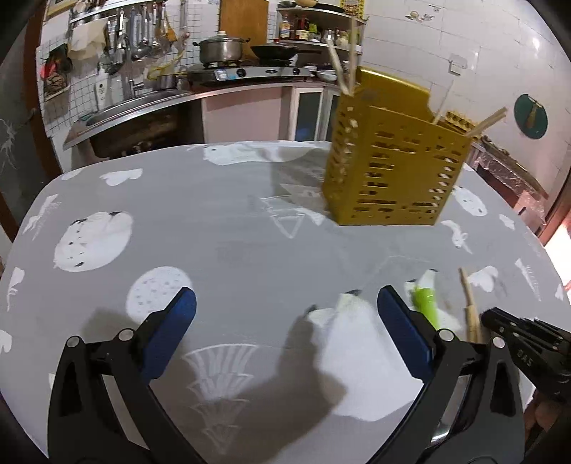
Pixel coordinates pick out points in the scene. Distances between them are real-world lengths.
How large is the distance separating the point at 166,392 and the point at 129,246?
144 mm

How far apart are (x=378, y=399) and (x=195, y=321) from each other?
145 mm

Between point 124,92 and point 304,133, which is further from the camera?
point 304,133

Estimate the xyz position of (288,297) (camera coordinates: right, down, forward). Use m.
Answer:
(0.003, 0.055, 0.168)

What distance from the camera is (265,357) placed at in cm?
13.1

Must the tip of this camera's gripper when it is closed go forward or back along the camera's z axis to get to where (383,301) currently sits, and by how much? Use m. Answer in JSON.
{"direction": "back", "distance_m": 0.027}

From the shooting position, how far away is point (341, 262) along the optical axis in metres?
0.198

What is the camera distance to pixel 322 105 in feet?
4.478

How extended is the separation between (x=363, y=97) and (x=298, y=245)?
18.0 centimetres

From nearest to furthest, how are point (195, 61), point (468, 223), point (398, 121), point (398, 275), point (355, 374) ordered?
point (355, 374) < point (398, 121) < point (398, 275) < point (468, 223) < point (195, 61)

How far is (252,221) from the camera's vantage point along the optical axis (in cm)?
22.3

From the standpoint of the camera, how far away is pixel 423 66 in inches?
43.54

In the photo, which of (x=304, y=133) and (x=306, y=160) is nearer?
(x=306, y=160)

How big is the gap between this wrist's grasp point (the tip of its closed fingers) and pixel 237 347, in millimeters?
58

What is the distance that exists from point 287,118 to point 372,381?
4.532 ft

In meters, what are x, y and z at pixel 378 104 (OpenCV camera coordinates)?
(0.109, -0.144, 0.213)

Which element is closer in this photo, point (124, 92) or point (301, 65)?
point (124, 92)

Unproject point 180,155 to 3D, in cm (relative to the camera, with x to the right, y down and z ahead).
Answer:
(-16.5, -11.3, 30.6)

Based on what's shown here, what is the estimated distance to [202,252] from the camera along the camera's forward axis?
0.620 ft

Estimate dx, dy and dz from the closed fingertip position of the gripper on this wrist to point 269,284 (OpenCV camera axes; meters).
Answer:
(-0.012, 0.011, 0.044)

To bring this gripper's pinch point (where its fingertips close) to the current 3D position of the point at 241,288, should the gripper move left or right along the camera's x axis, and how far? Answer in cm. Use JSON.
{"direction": "left", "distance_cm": 3.5}

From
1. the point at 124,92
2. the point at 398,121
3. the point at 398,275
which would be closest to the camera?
the point at 398,121

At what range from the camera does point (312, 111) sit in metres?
1.362

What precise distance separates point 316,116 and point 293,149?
50.23 inches

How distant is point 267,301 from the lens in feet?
0.535

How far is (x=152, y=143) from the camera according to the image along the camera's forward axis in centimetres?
92.9

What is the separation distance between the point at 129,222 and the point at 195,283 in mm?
120
